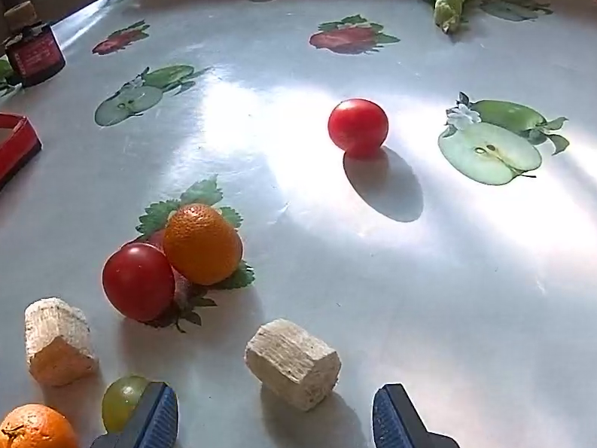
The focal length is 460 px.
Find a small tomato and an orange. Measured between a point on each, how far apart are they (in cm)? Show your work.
Small tomato: pixel (357, 126), depth ≈ 22.7 cm
Orange: pixel (201, 243), depth ≈ 18.7 cm
Difference in the image plane ≈ 9.6 cm
Depth difference = 22.7 − 18.7 = 4.0 cm
Total distance = √(difference in the image plane² + depth difference²) = √(9.6² + 4.0²) = 10.4 cm
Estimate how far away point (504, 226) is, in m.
0.199
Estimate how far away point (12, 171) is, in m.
0.305
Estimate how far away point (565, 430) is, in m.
0.136
